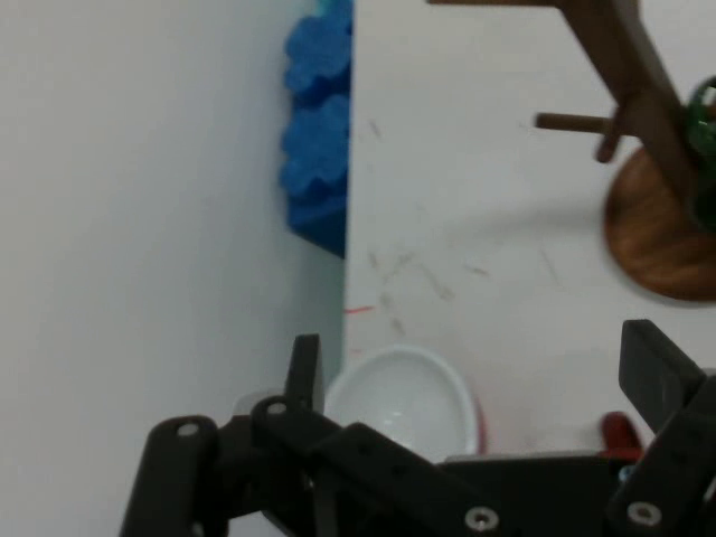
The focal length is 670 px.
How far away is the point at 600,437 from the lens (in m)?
0.492

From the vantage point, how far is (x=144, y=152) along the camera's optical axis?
2.240ft

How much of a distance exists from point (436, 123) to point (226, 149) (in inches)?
9.82

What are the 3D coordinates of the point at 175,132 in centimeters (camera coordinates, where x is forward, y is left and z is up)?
(71.8, 19.4, 14.3)

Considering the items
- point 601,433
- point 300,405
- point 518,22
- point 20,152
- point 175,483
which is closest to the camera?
point 175,483

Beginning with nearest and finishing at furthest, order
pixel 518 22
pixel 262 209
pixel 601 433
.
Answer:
pixel 601 433
pixel 518 22
pixel 262 209

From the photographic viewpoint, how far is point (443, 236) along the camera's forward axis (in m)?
0.634

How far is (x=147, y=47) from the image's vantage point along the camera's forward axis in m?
0.701

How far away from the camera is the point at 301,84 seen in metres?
0.862

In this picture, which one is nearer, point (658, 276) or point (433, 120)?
point (658, 276)

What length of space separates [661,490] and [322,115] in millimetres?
766

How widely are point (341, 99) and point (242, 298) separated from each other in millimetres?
268

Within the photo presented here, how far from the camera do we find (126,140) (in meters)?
0.666

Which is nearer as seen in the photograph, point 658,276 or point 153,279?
point 658,276

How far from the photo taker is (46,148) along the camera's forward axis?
23.39 inches

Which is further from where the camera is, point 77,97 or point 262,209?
point 262,209

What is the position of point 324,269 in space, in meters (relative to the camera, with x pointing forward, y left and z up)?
(0.907, 0.045, -0.002)

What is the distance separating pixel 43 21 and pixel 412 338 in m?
0.435

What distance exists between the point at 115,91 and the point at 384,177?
27.6 cm

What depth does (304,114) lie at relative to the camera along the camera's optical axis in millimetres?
846

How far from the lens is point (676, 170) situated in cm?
39.4

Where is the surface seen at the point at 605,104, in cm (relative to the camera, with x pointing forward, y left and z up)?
(58.4, -21.1, 14.0)

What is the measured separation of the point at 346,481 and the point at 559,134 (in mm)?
542
